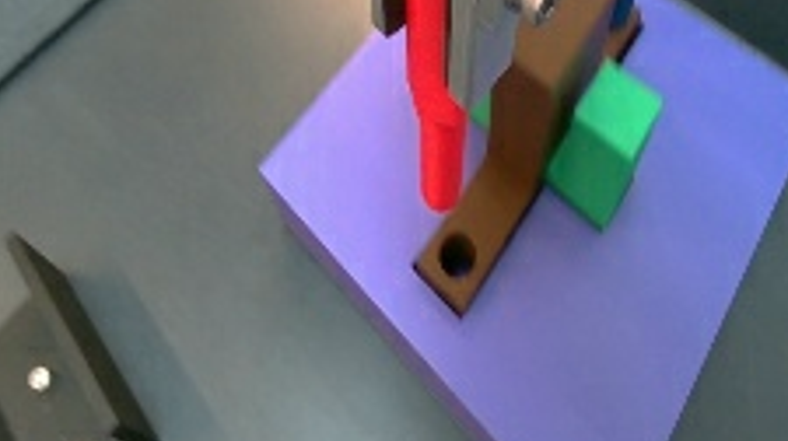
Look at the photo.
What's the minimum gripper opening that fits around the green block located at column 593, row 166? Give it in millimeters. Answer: 31 millimeters.
